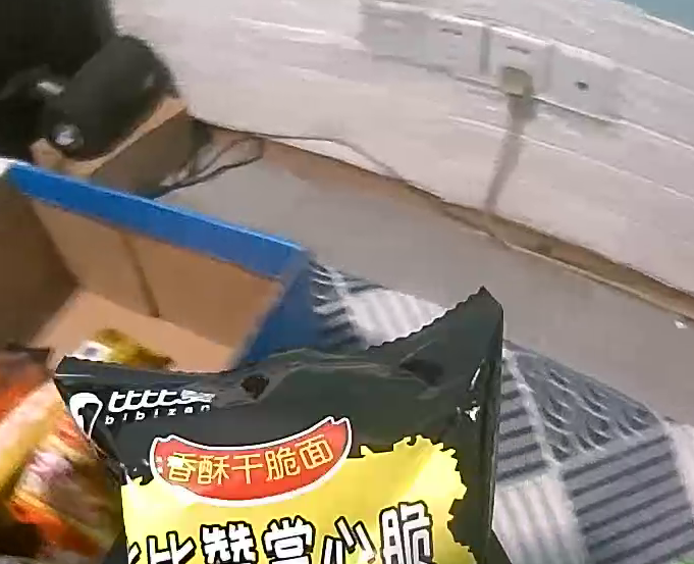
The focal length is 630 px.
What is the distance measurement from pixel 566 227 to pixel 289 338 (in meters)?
0.693

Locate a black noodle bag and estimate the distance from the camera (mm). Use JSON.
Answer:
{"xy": [303, 560], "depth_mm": 88}

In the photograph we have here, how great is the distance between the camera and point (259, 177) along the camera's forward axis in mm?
1064

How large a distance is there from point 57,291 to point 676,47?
0.671 m

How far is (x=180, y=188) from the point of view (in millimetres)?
1065

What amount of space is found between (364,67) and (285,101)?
173 millimetres

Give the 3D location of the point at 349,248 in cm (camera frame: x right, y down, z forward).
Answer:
(0.3, -5.1, 95.8)

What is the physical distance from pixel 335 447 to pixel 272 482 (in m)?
0.011

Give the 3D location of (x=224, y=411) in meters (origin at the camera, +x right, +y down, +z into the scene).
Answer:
(-0.020, 0.021, 0.101)

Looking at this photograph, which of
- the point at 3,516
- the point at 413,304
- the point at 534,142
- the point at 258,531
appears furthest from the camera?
the point at 534,142

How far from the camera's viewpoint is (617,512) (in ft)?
0.985

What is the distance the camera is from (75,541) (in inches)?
9.31

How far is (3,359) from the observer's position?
0.307 meters

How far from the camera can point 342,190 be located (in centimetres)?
103.3

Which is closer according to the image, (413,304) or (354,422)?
(354,422)

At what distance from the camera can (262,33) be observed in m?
0.906

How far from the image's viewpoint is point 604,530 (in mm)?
296

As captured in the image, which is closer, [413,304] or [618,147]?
[413,304]
